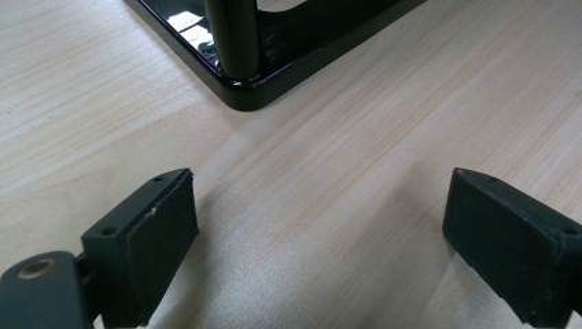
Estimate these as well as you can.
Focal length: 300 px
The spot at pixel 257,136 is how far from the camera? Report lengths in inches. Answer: 4.7 inches.
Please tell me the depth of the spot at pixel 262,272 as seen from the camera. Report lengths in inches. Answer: 3.7 inches.
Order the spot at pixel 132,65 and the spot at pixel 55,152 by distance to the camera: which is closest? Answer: The spot at pixel 55,152.
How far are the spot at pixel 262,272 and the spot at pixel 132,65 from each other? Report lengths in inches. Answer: 4.4 inches.
